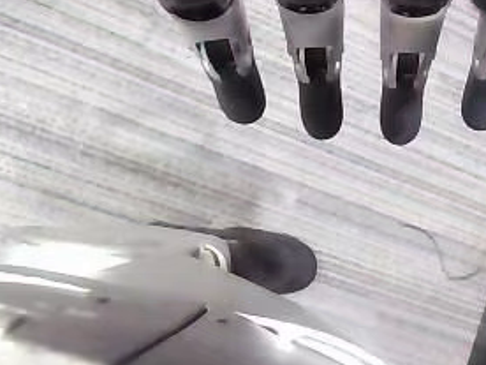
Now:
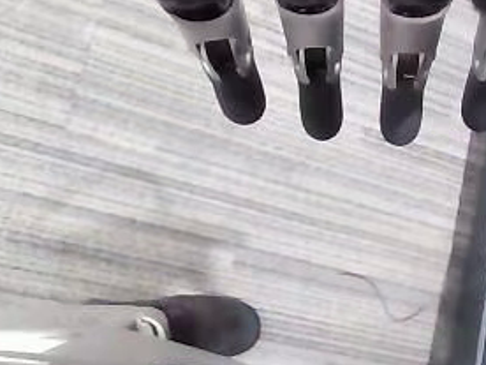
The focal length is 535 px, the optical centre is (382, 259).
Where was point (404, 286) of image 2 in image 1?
[464, 245]
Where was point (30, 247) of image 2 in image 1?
[104, 163]
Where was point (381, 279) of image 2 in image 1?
[441, 234]
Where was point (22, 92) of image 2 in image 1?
[104, 4]
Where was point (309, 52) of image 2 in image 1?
on the gripper
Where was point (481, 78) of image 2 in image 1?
on the gripper
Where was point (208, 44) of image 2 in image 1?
on the gripper
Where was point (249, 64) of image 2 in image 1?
on the gripper
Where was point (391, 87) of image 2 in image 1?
on the gripper
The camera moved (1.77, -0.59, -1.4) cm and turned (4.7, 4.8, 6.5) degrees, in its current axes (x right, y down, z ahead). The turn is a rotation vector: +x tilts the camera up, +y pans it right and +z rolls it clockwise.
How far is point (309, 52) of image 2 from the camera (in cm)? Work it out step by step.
Match in image 1: it moves with the camera, so can't triangulate
Estimated depth ~ 15.4 cm
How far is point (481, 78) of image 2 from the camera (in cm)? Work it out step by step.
Match in image 1: it moves with the camera, so can't triangulate
Estimated depth ~ 15.7 cm
